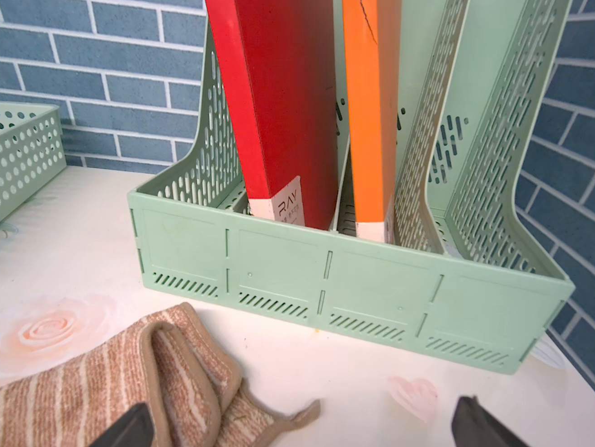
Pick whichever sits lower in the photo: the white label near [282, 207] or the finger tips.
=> the finger tips
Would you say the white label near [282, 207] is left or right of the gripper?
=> left
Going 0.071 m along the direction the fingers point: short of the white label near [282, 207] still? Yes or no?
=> yes
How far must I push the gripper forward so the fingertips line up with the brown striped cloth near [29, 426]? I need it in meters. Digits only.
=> 0.042
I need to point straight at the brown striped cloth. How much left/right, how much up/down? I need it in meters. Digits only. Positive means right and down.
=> (-0.146, 0.075)
